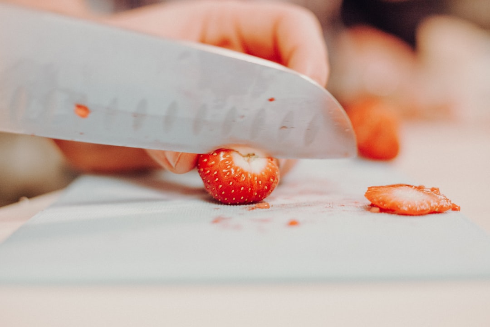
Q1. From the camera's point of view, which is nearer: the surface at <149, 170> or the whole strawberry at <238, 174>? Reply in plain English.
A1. The whole strawberry at <238, 174> is closest.

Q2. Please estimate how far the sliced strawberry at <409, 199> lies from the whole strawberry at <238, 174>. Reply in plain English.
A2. approx 6.3 cm

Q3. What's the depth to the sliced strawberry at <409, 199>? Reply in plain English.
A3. About 20.2 cm from the camera.

